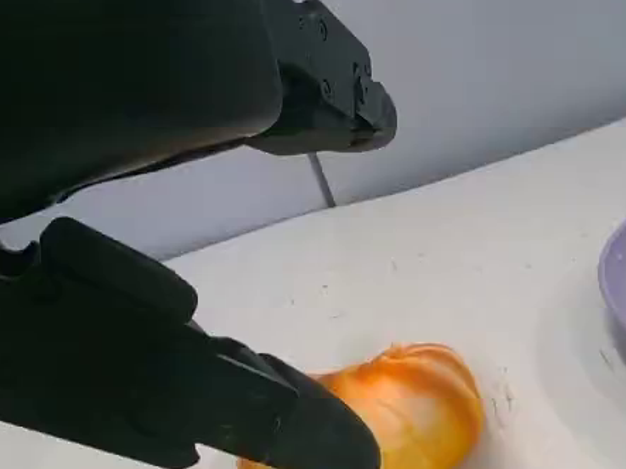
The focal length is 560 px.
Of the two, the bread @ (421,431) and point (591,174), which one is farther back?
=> I think point (591,174).
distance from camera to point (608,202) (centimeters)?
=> Depth: 38.6 centimeters.
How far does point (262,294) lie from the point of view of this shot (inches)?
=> 17.8 inches.
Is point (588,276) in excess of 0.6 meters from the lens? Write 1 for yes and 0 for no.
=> 0
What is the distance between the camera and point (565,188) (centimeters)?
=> 42.9 centimeters from the camera.
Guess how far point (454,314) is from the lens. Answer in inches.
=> About 13.2 inches from the camera.
